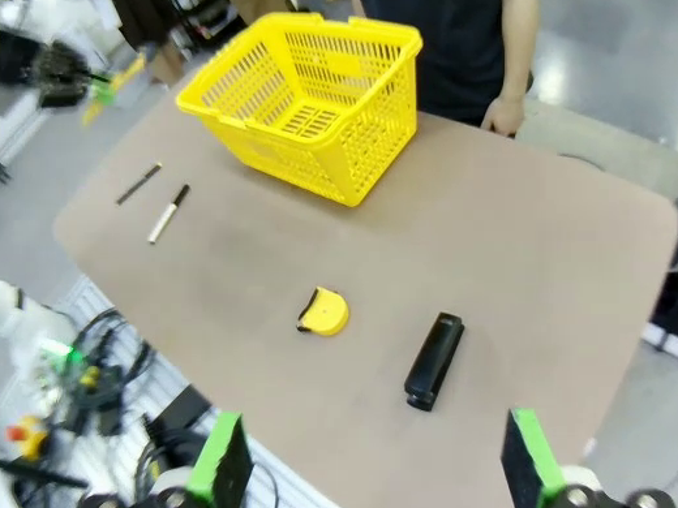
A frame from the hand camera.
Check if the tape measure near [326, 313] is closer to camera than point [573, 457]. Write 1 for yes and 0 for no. 0
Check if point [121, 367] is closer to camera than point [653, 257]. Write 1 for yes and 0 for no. 0
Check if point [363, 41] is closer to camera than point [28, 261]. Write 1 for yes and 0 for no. 1
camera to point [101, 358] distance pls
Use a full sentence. The range from the camera to point [101, 358] is 927 millimetres.
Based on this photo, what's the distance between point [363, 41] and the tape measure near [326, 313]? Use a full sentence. Going straight from point [363, 41] to the tape measure near [326, 313] covers 428 millimetres.
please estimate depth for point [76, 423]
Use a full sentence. Point [76, 423] appears at a camera distance of 842 millimetres.
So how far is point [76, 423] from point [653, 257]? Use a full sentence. Point [76, 423] and point [653, 257] are 1084 millimetres apart.
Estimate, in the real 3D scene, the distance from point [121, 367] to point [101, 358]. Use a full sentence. The 3D distance between point [121, 367] and point [101, 358] comes to 64 millimetres.
